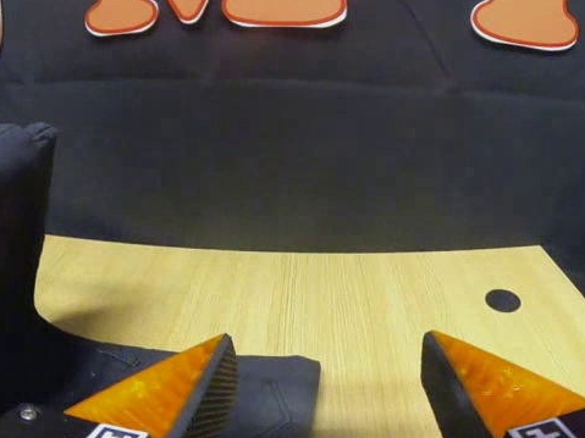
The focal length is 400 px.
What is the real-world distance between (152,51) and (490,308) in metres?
0.62

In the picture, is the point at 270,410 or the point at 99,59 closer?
the point at 270,410

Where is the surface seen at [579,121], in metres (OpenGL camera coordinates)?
(0.412, 0.148, -0.436)

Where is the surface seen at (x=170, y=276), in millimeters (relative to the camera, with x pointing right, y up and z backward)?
(-199, -109, -614)

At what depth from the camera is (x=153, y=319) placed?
0.53m

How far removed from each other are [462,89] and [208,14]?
0.34 m

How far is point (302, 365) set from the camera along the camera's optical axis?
1.286 ft

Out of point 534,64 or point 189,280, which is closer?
point 534,64

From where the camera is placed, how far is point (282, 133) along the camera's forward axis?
514mm

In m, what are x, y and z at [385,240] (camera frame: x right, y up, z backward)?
(0.148, -0.042, -0.617)

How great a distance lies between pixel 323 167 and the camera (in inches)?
21.30

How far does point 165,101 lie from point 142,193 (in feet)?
0.62

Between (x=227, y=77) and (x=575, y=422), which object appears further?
(x=227, y=77)

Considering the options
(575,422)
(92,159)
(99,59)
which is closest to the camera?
(575,422)

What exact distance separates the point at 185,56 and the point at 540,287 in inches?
25.36

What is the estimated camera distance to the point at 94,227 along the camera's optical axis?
68.1 centimetres

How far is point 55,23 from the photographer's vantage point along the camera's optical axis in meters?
0.44

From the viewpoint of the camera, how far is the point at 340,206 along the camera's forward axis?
58.2cm

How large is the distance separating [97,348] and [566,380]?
0.58 meters

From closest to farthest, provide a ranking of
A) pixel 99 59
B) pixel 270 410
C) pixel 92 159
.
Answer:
pixel 270 410 < pixel 99 59 < pixel 92 159

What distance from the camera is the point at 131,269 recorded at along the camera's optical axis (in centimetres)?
62.7

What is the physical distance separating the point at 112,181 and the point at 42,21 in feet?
1.06

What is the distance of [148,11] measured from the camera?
1.367 feet
